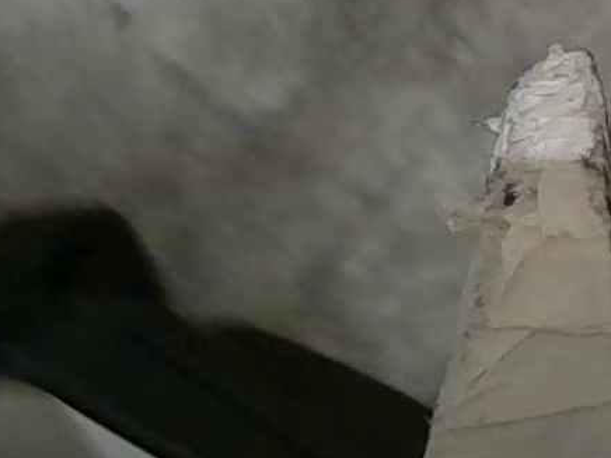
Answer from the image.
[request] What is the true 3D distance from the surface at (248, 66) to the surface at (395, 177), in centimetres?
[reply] 11.0
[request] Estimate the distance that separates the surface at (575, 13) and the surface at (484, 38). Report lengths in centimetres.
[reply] 5.5
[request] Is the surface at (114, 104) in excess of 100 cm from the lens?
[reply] No
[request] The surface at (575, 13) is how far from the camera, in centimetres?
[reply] 48.6
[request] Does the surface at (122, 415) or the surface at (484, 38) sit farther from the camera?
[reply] surface at (484, 38)
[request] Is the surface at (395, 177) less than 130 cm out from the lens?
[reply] Yes
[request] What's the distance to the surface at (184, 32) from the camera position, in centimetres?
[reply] 56.2
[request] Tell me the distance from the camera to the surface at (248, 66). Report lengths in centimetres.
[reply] 55.6
